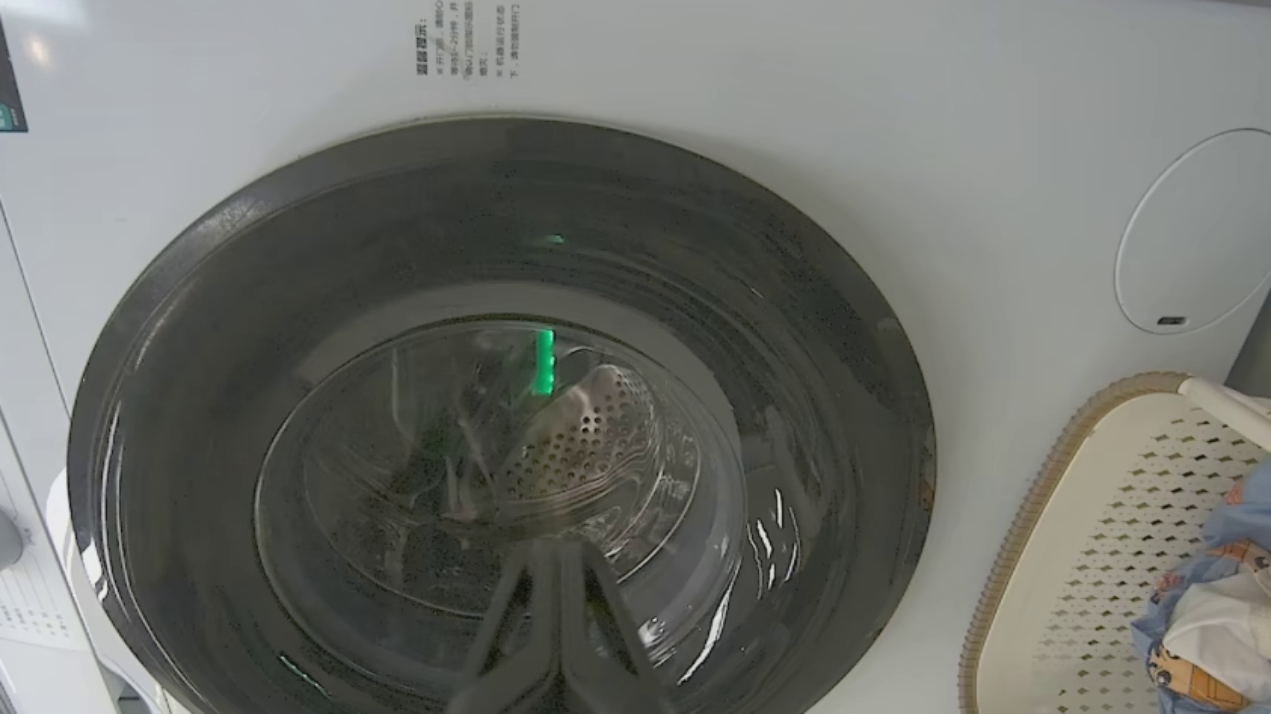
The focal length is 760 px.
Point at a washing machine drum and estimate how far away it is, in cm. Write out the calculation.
Pixel: (527, 284)
Edge pixels: (71, 499), (927, 403)
Apparent size = sqrt((927 - 71)**2 + (499 - 403)**2) = 861 px
Physical size ~ 43.2 cm
Distance from the camera = focal length * physical size / apparent size = 760 * 43.2 / 861 = 38.1 cm
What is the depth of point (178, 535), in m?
0.409
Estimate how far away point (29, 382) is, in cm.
38.3
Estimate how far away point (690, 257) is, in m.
0.329
